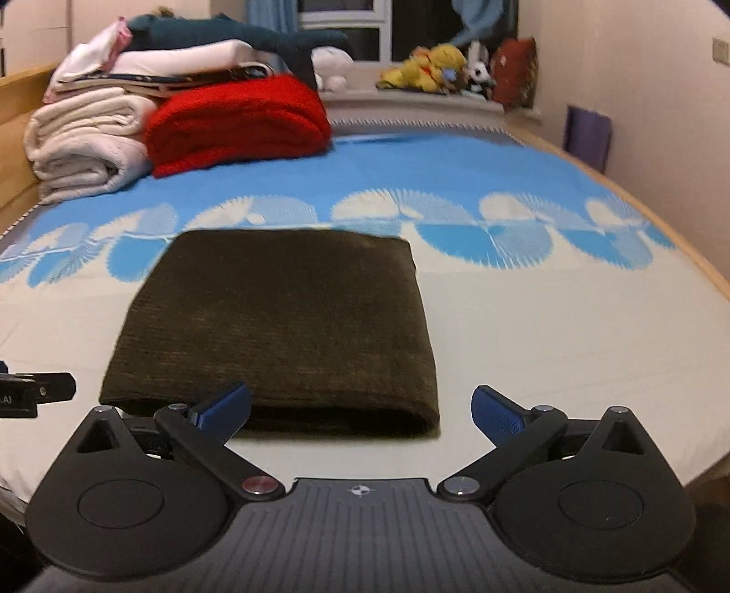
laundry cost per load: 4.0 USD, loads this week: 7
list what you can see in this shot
A dark brown cloth on a bed with a blue and white sheet, folded blankets, stuffed toys on a windowsill, a window, curtains and the gripper.
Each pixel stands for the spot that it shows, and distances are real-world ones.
Find the distance between pixel x=202, y=299 and pixel x=211, y=287.
0.7 inches
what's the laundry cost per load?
4.0 USD
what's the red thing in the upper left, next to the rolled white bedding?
a folded red blanket
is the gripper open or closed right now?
The gripper is open, with its two fingers spread well apart.
Taking depth into account, what's the distance between pixel x=504, y=458 and the bed at x=525, y=347?
13.3 inches
For this image, determine the depth of pixel x=626, y=155.
37.9 inches
Camera-to-pixel x=380, y=248 range?
15.9 inches
